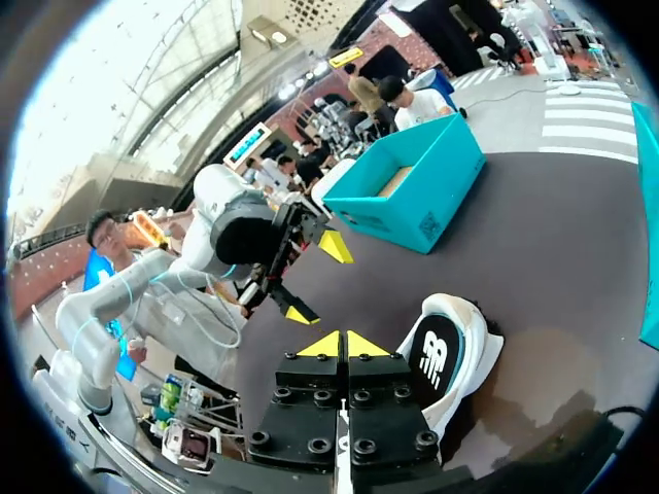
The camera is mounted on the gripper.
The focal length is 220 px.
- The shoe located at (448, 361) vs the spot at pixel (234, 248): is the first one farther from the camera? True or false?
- False
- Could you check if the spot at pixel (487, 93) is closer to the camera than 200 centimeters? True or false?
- False
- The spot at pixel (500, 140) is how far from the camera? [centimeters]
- About 153.7 centimeters
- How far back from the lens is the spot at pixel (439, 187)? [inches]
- About 14.3 inches
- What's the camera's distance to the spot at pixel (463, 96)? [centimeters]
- About 291.7 centimeters
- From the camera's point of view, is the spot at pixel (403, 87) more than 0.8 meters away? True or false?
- True
